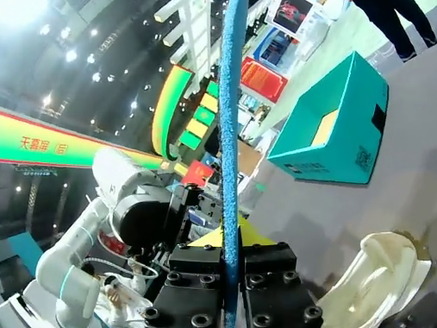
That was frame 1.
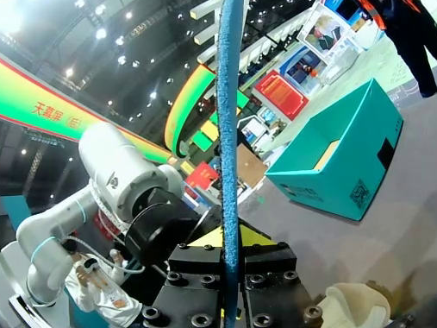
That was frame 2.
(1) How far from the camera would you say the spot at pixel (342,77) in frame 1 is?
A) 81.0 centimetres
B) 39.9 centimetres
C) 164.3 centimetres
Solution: B
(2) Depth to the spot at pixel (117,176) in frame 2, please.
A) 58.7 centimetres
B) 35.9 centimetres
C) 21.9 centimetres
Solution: C
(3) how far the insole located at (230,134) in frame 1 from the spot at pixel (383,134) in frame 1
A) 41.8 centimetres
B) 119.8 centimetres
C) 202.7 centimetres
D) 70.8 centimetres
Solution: A
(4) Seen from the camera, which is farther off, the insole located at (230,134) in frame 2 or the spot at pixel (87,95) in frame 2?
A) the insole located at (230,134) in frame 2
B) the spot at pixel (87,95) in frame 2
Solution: B
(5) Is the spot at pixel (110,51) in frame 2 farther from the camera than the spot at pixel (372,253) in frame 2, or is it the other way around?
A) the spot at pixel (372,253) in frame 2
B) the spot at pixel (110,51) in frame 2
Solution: B
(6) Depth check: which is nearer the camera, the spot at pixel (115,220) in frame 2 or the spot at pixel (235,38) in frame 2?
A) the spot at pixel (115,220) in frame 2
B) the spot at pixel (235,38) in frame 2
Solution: B
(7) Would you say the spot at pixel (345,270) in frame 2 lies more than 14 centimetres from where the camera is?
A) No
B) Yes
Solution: B
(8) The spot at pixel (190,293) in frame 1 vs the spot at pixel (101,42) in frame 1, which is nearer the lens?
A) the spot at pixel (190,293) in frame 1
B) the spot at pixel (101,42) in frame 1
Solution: A
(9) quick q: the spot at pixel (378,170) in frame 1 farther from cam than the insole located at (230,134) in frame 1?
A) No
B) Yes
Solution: B
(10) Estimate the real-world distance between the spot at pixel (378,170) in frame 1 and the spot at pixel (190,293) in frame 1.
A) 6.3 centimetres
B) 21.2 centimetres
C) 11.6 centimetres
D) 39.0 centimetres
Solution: D
